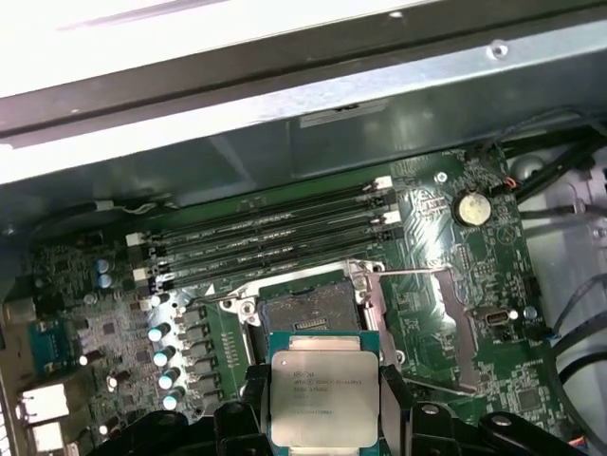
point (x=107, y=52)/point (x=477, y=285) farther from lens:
point (x=477, y=285)
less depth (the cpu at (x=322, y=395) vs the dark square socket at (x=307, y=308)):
the cpu
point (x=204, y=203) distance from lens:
23 centimetres
